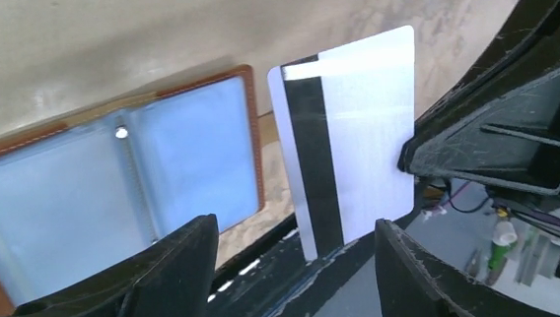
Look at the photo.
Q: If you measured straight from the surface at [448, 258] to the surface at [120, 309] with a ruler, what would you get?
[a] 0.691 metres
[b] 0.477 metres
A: a
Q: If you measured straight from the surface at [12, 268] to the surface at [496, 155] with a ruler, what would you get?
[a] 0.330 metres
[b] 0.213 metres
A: b
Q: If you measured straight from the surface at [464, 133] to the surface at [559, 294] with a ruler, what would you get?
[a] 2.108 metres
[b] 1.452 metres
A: b
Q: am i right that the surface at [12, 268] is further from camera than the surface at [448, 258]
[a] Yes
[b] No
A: b
